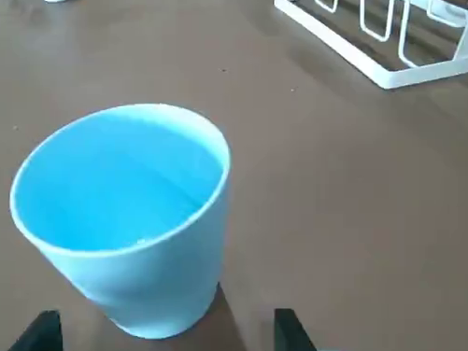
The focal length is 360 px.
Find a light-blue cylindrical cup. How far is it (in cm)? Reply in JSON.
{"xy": [120, 197], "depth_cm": 17.2}
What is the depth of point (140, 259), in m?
0.107
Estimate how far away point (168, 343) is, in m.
0.162
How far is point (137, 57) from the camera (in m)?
0.379
